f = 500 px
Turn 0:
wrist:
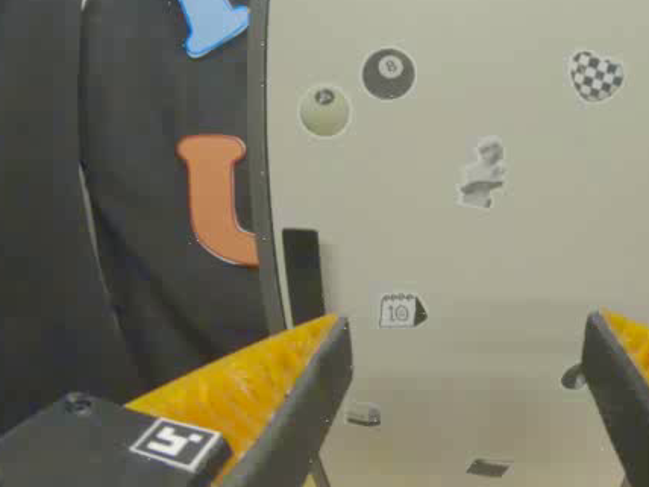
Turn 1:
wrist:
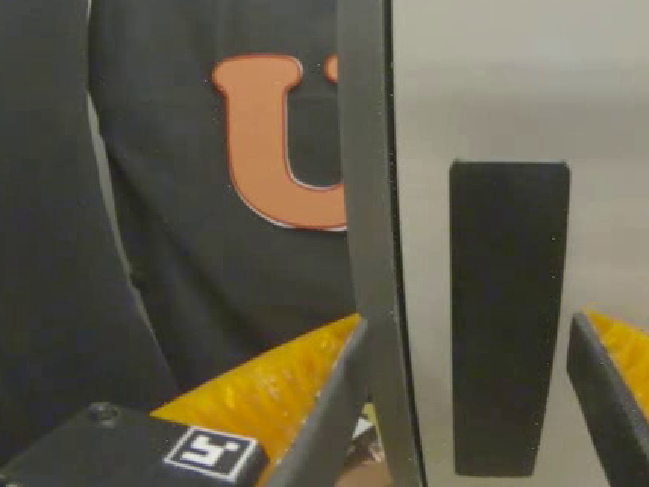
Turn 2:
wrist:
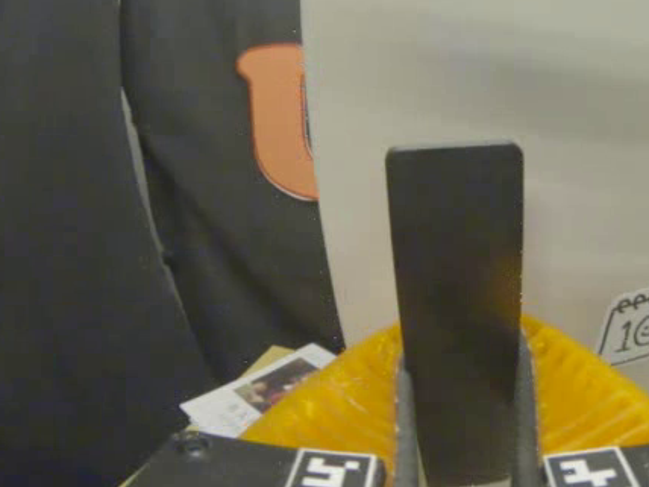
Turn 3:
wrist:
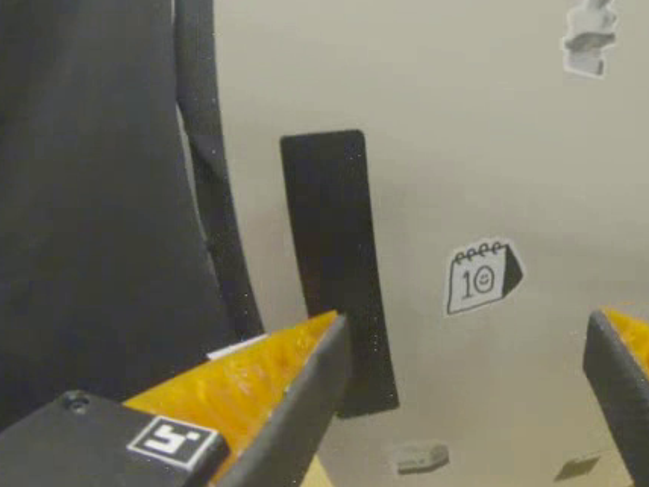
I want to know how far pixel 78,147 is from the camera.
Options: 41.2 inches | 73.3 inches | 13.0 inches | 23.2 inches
41.2 inches
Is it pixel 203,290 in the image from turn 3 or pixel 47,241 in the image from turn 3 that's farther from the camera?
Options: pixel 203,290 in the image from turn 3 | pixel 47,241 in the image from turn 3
pixel 203,290 in the image from turn 3
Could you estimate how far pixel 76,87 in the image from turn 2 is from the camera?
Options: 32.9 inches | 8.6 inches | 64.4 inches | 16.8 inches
32.9 inches
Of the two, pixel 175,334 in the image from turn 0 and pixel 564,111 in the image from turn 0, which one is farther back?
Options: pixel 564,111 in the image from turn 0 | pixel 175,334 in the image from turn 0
pixel 175,334 in the image from turn 0
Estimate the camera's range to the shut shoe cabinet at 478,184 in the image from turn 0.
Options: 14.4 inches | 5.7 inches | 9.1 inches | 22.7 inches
14.4 inches
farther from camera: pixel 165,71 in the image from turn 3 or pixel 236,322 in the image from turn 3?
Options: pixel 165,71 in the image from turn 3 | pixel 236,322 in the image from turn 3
pixel 236,322 in the image from turn 3
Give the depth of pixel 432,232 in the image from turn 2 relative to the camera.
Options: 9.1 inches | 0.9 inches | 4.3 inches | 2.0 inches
4.3 inches
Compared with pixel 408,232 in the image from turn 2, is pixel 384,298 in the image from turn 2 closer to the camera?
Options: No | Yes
No
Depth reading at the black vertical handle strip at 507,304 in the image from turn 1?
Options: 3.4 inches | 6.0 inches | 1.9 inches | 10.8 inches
6.0 inches
